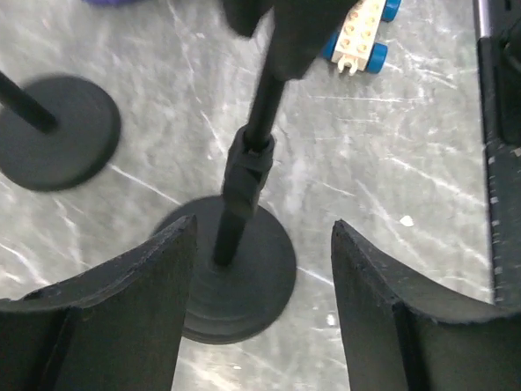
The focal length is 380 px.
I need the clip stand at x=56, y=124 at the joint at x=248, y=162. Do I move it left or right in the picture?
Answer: right
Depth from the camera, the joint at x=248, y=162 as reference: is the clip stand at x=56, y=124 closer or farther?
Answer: farther
